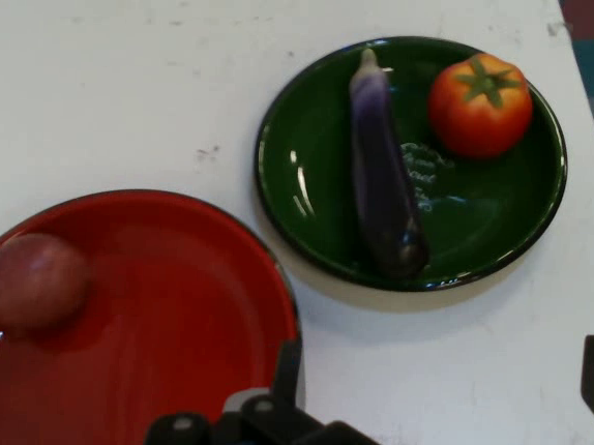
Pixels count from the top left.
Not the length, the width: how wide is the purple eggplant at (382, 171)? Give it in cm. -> ~3.6 centimetres.
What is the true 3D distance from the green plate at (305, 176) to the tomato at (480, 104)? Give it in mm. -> ~140 millimetres.
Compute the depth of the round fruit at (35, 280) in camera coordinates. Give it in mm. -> ~398 millimetres.
